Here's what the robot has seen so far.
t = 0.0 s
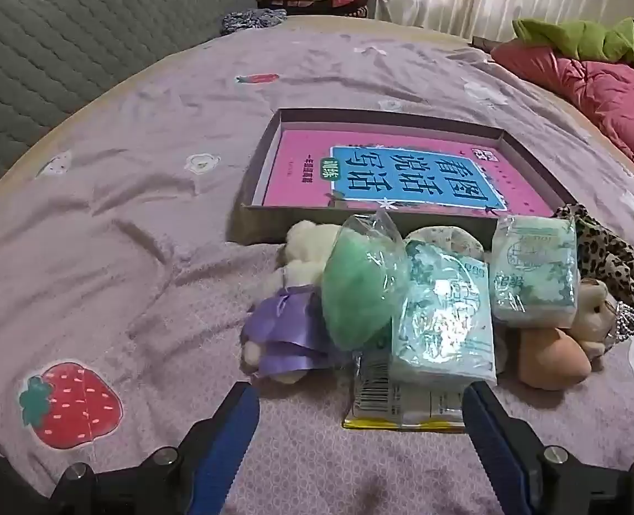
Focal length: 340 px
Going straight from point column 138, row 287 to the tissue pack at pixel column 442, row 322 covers 0.20 m.
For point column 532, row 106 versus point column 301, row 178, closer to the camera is point column 301, row 178.
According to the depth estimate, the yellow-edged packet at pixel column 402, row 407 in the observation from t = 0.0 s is 0.16 m from the camera.
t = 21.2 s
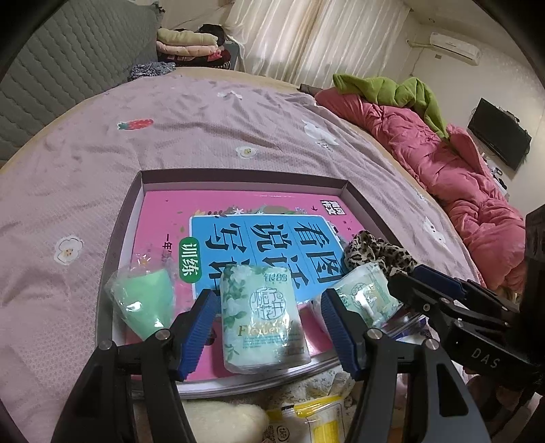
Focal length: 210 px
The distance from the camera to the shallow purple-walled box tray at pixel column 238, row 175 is 0.26 m.
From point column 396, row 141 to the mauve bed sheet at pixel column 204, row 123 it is 0.76 m.
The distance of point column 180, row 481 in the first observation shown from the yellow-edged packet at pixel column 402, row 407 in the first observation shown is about 0.13 m.
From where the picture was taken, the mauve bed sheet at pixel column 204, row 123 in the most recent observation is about 0.34 m away.
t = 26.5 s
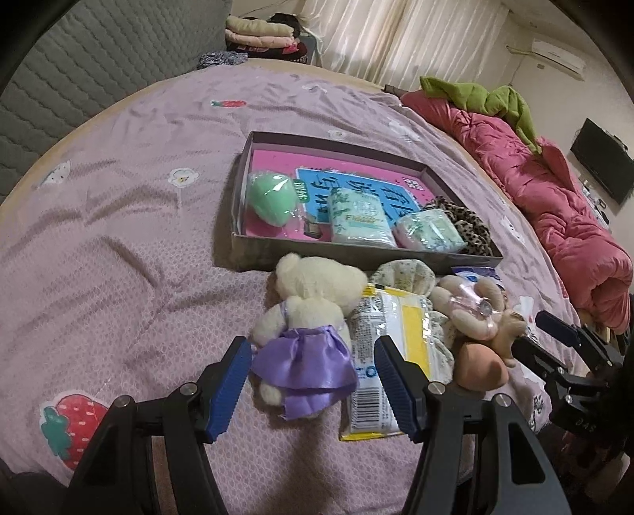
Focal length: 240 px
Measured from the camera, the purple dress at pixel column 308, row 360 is 0.12 m away.
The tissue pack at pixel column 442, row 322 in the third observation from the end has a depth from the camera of 0.16 m.
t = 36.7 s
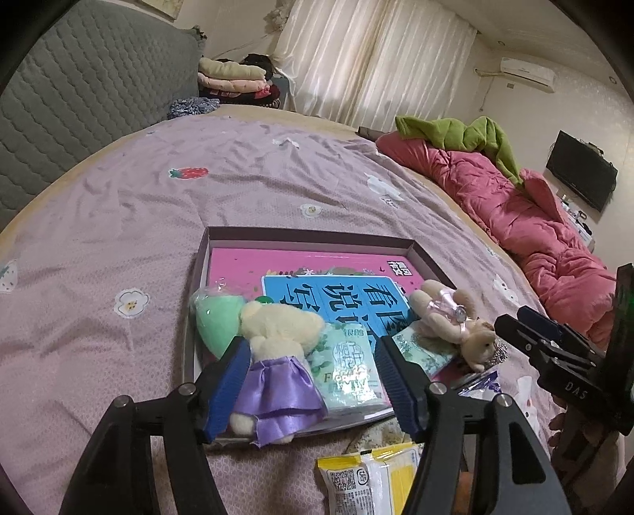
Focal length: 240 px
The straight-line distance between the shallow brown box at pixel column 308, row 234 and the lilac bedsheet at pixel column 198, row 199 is 0.19 m.
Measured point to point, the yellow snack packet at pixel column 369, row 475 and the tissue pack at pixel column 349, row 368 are 0.08 m apart.
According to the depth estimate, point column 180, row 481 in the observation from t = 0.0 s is 0.06 m from the camera.
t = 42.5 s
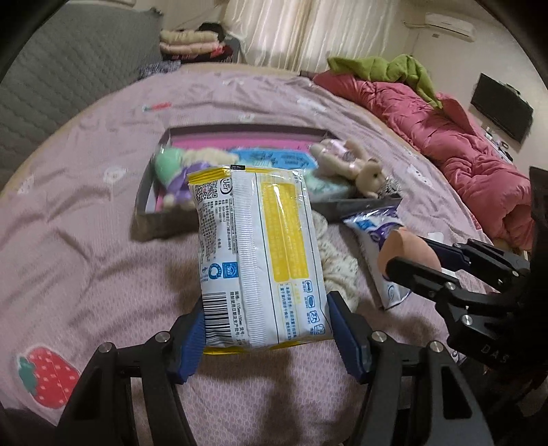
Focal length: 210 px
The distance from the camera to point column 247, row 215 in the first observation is 0.23 m.
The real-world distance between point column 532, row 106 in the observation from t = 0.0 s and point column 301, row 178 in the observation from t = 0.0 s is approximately 0.59 m.
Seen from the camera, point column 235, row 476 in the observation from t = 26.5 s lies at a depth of 0.10 m.
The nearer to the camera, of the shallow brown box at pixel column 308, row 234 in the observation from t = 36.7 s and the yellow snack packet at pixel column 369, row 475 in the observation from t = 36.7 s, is the yellow snack packet.
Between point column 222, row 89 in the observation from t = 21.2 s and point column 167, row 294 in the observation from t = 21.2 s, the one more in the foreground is point column 167, row 294 in the observation from t = 21.2 s.
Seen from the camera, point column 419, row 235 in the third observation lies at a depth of 0.22 m.
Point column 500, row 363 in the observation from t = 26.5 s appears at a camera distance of 0.15 m.
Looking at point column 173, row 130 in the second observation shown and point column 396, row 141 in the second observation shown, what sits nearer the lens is point column 173, row 130 in the second observation shown.
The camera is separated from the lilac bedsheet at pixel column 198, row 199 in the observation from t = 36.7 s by 0.33 m.
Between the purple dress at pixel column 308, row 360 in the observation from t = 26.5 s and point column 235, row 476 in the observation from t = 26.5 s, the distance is 0.09 m.
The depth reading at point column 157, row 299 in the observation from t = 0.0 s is 0.21 m.
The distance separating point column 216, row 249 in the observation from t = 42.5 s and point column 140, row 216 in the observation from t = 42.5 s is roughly 0.10 m.
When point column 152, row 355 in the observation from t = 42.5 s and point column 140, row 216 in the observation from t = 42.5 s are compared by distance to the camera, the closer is point column 152, row 355 in the observation from t = 42.5 s.
